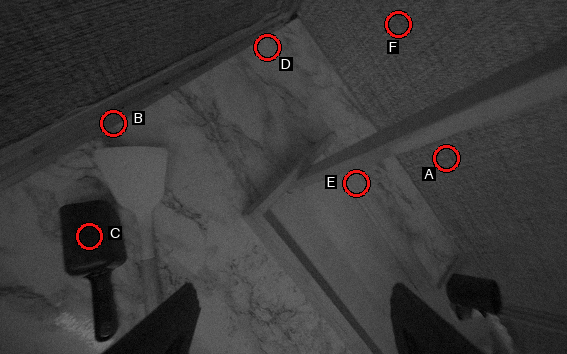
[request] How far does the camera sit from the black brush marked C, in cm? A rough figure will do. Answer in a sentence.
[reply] In camera coordinates, the black brush marked C has a depth of 22 cm.
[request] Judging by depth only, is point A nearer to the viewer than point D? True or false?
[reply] False
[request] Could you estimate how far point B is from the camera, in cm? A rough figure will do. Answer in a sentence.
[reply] The z-distance from the camera to point B is 27 cm.
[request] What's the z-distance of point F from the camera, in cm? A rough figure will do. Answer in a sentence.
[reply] The camera is separated from point F by 43 cm.
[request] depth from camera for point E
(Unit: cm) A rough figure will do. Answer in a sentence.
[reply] The distance from the camera to point E is 43 cm.
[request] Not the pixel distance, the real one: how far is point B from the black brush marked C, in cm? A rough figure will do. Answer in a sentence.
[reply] The estimated distance from the black brush marked C to point B is 14 cm.
